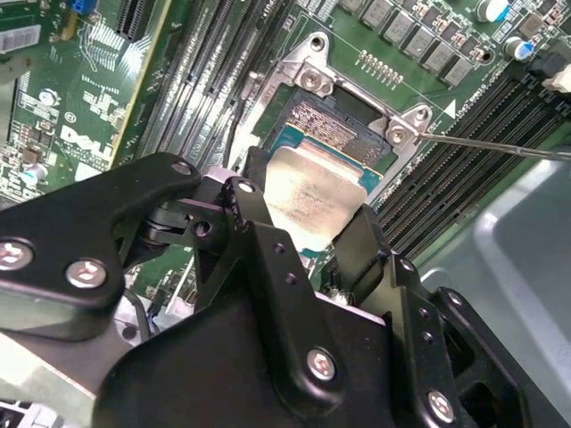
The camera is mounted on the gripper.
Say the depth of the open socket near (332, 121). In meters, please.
~0.160 m
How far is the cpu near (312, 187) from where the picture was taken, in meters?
~0.142 m
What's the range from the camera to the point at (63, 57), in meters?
~0.153 m
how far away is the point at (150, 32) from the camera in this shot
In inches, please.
~5.7 in
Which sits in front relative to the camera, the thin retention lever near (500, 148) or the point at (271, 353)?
the point at (271, 353)
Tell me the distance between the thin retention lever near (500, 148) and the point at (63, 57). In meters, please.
~0.179 m
